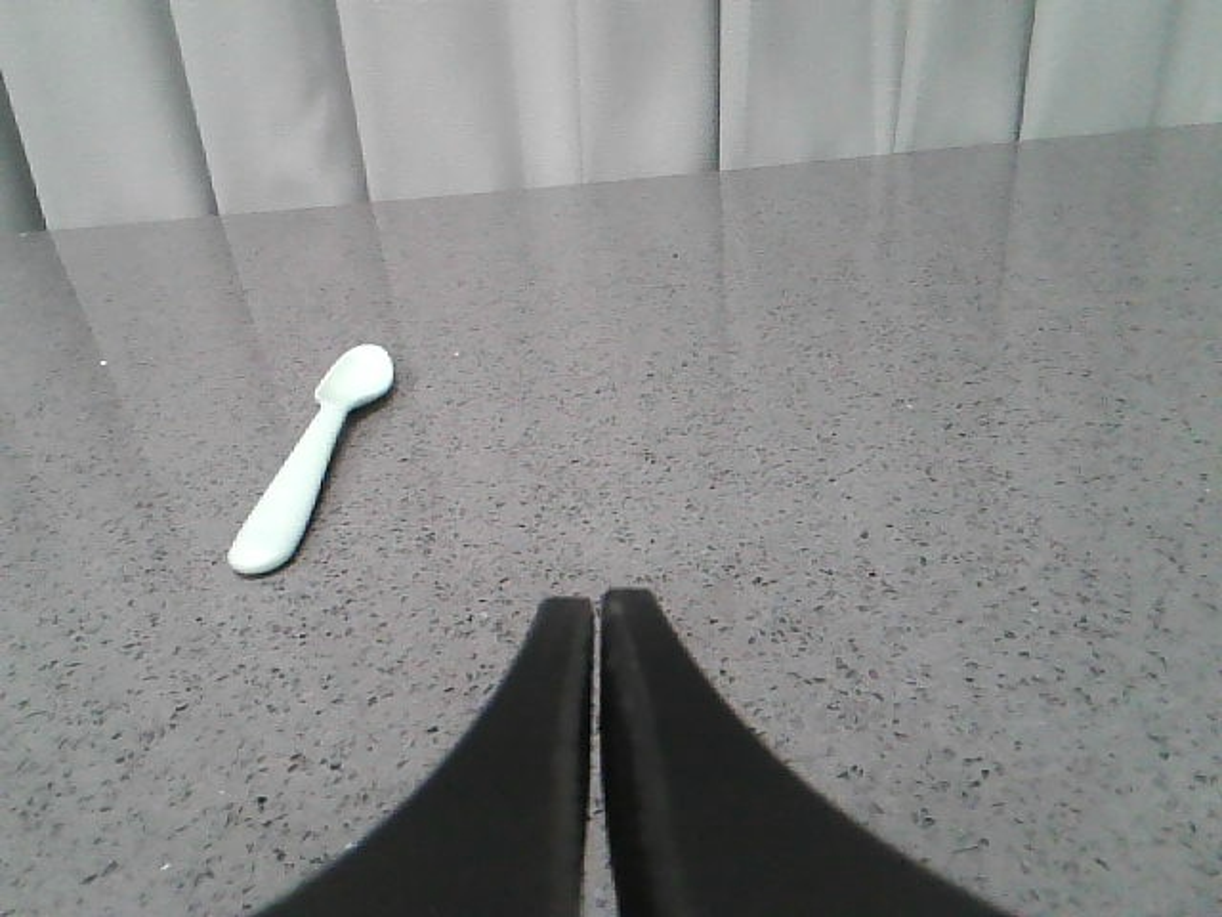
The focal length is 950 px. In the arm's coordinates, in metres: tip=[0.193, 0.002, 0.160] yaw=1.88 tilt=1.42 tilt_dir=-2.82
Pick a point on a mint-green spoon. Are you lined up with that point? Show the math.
Mint-green spoon: pixel (310, 461)
Going straight down, the gripper lands: below the image
Error right in the image: about -0.108 m
Error up in the image: about 0.215 m
Image right, in the arm's axes = (cos(yaw), sin(yaw)) = (cos(1.88), sin(1.88)) = (-0.304, 0.953)
Image up, in the arm's axes = (-sin(yaw), cos(yaw)) = (-0.953, -0.304)
Move = error right * image right + error up * image up = -0.108 * (-0.304, 0.953) + 0.215 * (-0.953, -0.304) = (-0.172, -0.168) m
Target = tip + move = (0.193, 0.002) + (-0.172, -0.168) = (0.021, -0.166) m
Length of the move = sqrt((-0.172)^2 + (-0.168)^2) = 0.240 m
Lined up (within 0.02 m)? 0.240 >= 0.02, so no
